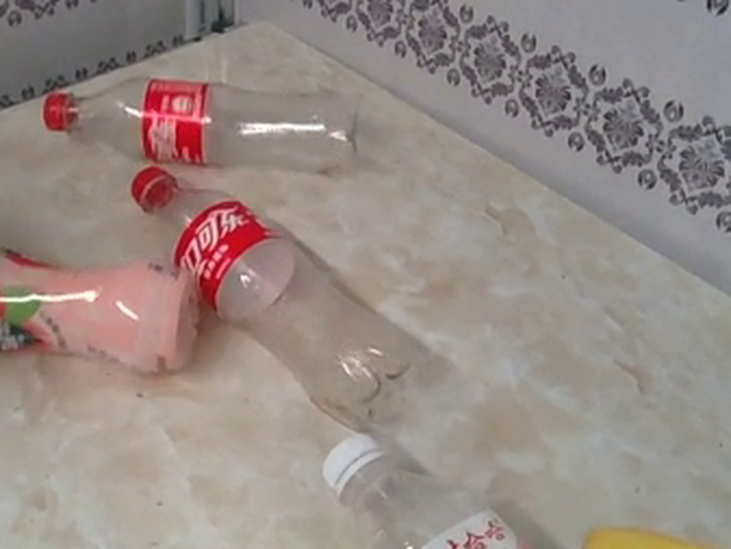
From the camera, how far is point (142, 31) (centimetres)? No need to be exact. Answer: 85
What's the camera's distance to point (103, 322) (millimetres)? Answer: 463
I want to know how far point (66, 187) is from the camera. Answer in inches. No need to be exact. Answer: 25
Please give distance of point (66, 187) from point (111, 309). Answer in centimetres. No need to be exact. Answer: 20
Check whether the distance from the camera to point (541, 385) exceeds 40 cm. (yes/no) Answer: yes
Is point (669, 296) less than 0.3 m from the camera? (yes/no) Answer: no
